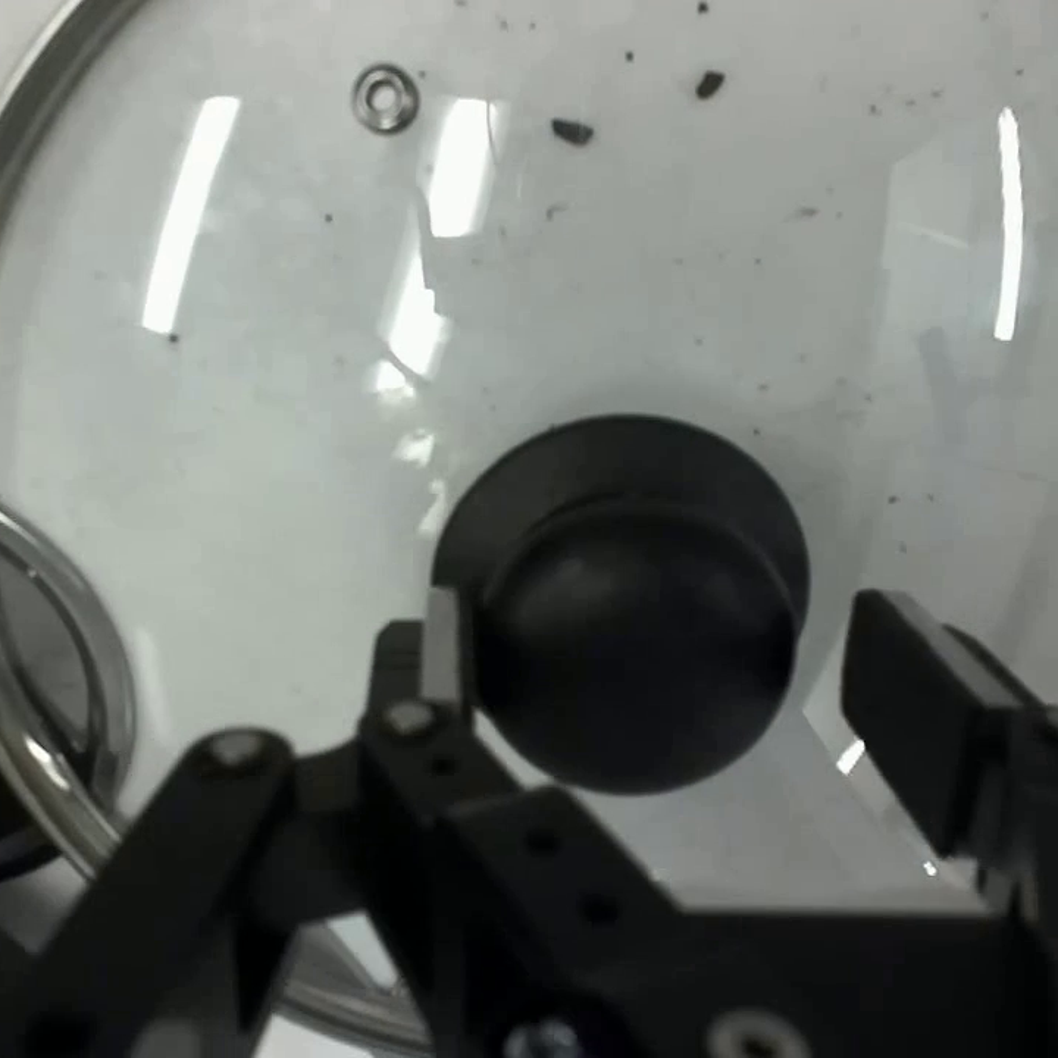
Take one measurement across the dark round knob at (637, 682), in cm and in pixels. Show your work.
Actual span ≈ 4.6 cm
Opposite edges: (637, 500), (637, 792)
Apparent span = 792 - 500 = 292 px
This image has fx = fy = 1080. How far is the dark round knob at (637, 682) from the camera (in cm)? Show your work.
Depth = focal length × actual span / apparent span = 1080 × 4.6 / 292 = 17.0 cm
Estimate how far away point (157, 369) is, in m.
0.20
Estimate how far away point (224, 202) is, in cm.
19.2
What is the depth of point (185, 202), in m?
0.19
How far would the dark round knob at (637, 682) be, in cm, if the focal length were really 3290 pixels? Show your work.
Depth = focal length × actual span / apparent span = 3290 × 4.6 / 292 = 51.8 cm
